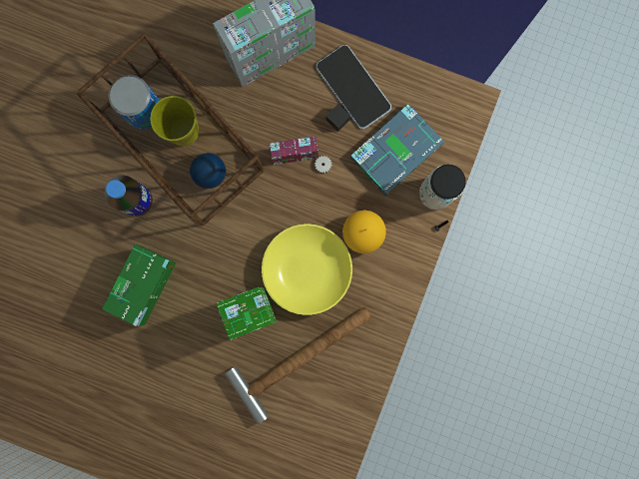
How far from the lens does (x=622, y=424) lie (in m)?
2.046

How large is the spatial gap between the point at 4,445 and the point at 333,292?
2.163ft

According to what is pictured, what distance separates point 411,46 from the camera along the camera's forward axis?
1.812 metres

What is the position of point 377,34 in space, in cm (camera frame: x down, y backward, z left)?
(-50.3, -182.0, -14.3)

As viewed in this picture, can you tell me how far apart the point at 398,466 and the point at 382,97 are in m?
1.094

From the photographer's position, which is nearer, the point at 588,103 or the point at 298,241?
the point at 298,241

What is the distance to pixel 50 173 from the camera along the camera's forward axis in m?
1.412

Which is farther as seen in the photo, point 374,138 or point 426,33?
point 426,33

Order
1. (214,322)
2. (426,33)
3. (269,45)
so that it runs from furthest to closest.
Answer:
(426,33) > (214,322) > (269,45)

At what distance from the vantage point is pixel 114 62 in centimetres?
129.1

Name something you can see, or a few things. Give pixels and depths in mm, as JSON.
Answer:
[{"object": "hammer", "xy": [290, 365], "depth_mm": 1358}, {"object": "can", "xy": [133, 100], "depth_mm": 1312}]

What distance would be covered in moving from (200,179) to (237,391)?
394mm

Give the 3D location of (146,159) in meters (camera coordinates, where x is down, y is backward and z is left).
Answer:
(-0.152, -1.408, 0.328)

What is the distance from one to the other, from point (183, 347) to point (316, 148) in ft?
1.460

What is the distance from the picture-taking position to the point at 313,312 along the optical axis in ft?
4.449

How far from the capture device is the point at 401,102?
142.3 centimetres

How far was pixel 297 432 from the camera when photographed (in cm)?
137.3

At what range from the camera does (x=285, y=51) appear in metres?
1.365
